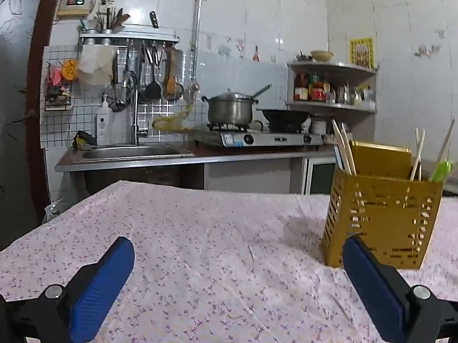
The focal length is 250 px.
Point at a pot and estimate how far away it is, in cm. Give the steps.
Location: (229, 107)
Edge pixels: (236, 92), (241, 125)
Span in pixels = √((241 - 236)² + (125 - 92)²) = 33 px
True span ≈ 17.8 cm
Distance = focal length · true span / span in pixels = 250 · 17.8 / 33 = 134.8 cm
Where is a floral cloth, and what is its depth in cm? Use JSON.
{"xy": [229, 326], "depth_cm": 19.9}
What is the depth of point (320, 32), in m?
2.030
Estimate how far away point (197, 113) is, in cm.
158.8
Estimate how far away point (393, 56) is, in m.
1.569
